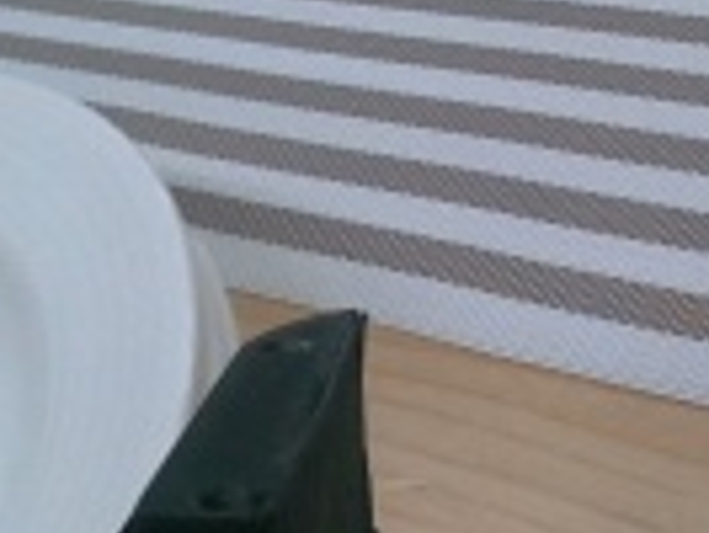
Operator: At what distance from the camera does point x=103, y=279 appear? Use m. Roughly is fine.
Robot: about 0.20 m
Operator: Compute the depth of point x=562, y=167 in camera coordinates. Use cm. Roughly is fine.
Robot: about 26 cm
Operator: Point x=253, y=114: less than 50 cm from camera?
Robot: yes
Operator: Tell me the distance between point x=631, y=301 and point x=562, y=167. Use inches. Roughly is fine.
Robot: about 2 in
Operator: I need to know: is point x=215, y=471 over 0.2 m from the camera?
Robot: no
